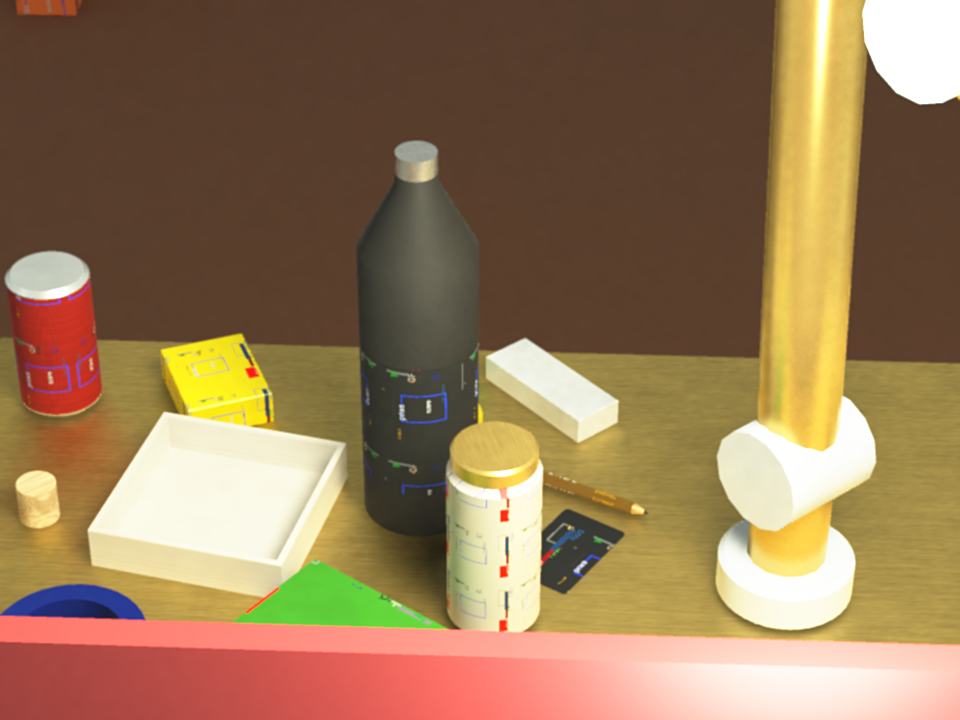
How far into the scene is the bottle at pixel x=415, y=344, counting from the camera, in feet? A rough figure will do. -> 5 feet
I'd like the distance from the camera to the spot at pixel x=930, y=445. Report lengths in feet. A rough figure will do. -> 6 feet
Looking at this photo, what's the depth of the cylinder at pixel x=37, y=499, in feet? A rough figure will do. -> 6 feet
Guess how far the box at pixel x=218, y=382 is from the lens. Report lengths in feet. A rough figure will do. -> 6 feet
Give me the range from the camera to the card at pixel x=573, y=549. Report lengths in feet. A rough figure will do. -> 6 feet
